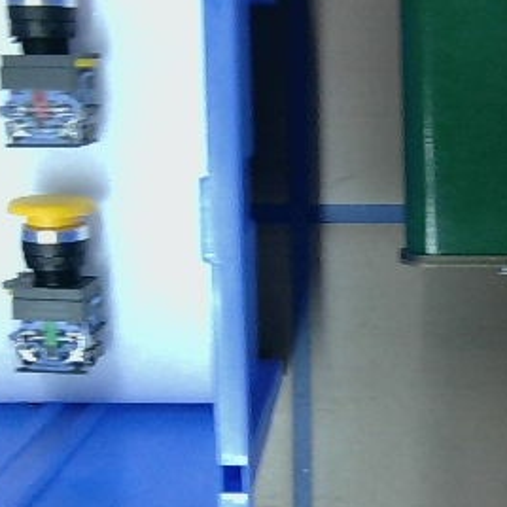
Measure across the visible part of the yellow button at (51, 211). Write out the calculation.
True size ~ 3.5 cm
Edge pixels: (10, 211), (93, 211)
Size in pixels = 93 - 10 = 83 px
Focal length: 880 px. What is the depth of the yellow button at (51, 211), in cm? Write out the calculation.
Distance = focal length * true size / size in pixels = 880 * 3.5 / 83 = 37.1 cm
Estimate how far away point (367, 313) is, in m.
0.451
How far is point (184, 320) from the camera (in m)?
0.419
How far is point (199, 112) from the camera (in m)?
0.403
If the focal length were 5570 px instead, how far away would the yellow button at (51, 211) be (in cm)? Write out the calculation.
Distance = focal length * true size / size in pixels = 5570 * 3.5 / 83 = 234.9 cm
